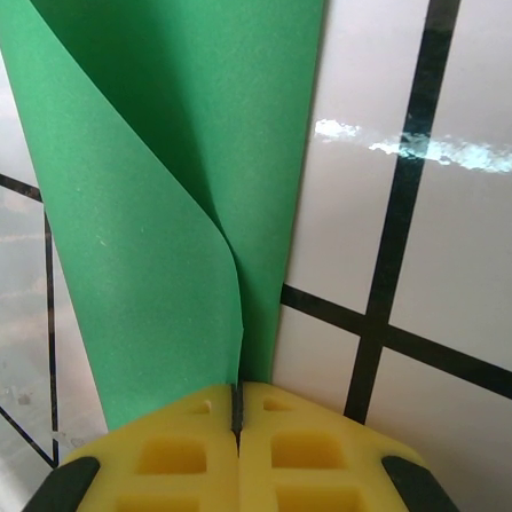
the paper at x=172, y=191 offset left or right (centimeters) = 1.3 left
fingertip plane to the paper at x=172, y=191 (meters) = 0.014
